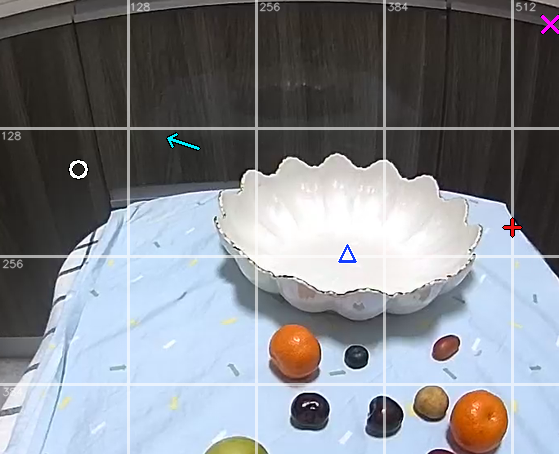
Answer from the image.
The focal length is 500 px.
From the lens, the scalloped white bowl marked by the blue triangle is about 575 mm away.
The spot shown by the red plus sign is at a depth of 621 mm.
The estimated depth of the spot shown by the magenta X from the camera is 736 mm.
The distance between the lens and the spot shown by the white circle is 833 mm.
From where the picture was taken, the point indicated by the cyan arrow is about 821 mm away.
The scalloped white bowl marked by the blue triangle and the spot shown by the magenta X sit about 588 mm from each other.
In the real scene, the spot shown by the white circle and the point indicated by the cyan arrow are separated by 173 mm, point to point.
